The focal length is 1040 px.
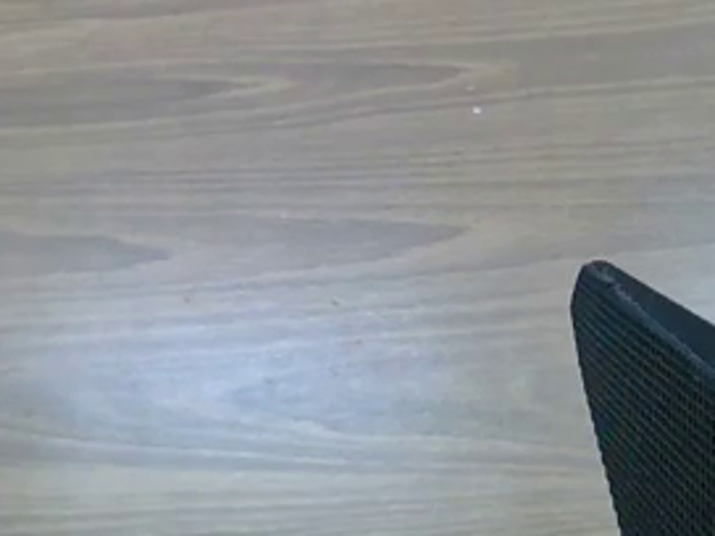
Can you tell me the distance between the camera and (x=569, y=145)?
436 mm

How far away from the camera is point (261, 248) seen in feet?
1.506

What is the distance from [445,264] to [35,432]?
0.199 meters

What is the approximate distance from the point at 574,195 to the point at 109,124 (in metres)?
0.221

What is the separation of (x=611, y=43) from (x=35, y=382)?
0.975ft

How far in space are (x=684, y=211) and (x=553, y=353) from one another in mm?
78

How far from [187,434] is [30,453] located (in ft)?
0.250

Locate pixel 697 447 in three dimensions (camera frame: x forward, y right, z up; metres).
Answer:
(0.107, 0.034, -0.018)

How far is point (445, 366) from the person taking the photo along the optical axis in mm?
431

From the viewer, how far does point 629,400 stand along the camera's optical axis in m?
0.129

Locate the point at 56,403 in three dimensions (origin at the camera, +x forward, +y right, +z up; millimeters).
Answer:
(468, -136, -60)

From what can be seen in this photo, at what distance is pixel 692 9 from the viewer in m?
0.434

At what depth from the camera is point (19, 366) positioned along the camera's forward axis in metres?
0.476

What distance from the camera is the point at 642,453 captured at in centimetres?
12.4

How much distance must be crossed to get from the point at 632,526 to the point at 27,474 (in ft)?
1.261

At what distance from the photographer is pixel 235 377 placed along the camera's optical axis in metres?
0.451

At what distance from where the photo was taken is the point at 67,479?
1.510ft

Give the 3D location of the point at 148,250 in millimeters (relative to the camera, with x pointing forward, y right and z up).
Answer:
(472, -96, 8)
